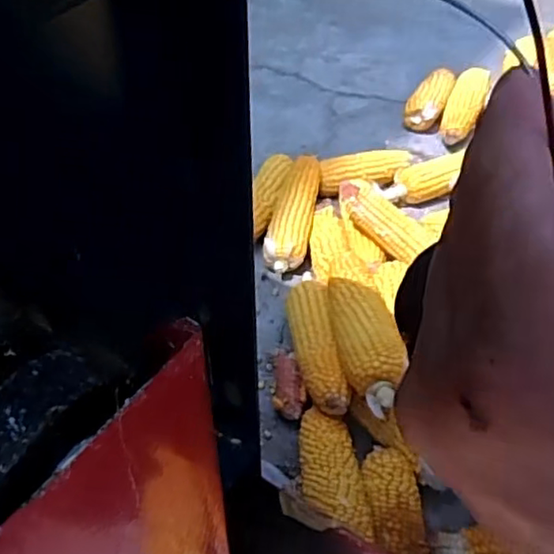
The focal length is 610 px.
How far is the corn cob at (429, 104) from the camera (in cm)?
107.4
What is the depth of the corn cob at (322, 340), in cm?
68.4
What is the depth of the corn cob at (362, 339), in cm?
63.2
